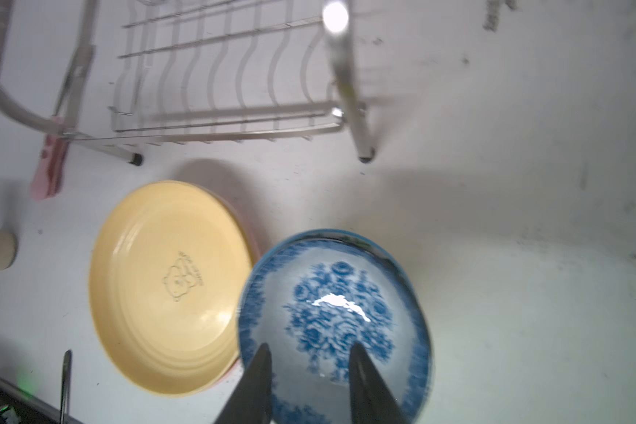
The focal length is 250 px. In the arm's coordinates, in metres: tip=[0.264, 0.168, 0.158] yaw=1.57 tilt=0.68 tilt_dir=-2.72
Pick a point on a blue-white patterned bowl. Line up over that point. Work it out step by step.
Blue-white patterned bowl: pixel (328, 294)
Where the gripper would land: (347, 306)
Gap right in the image ≈ -0.015 m
Gap up in the image ≈ 0.007 m
Image right, in the arm's axes = (cos(yaw), sin(yaw)) = (cos(1.57), sin(1.57)) = (0.001, 1.000)
Image up, in the arm's axes = (-sin(yaw), cos(yaw)) = (-1.000, 0.001)
Move = gap right · image right + gap up · image up = -0.015 · (0.001, 1.000) + 0.007 · (-1.000, 0.001) = (-0.007, -0.015) m
Target = tip + move = (0.264, 0.168) + (-0.007, -0.015) = (0.257, 0.153) m
Distance to move = √((-0.007)² + (-0.015)²) = 0.017 m
Lined up before moving (within 0.02 m)? 0.017 < 0.02, so yes
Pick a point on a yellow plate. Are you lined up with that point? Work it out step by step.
Yellow plate: pixel (172, 257)
Where the gripper would land: (347, 306)
Gap right in the image ≈ -0.199 m
Gap up in the image ≈ 0.033 m
Image right, in the arm's axes = (cos(yaw), sin(yaw)) = (cos(1.57), sin(1.57)) = (0.001, 1.000)
Image up, in the arm's axes = (-sin(yaw), cos(yaw)) = (-1.000, 0.001)
Move = gap right · image right + gap up · image up = -0.199 · (0.001, 1.000) + 0.033 · (-1.000, 0.001) = (-0.033, -0.199) m
Target = tip + move = (0.264, 0.168) + (-0.033, -0.199) = (0.231, -0.031) m
Distance to move = √((-0.033)² + (-0.199)²) = 0.202 m
Lined up (within 0.02 m)? 0.202 ≥ 0.02, so no
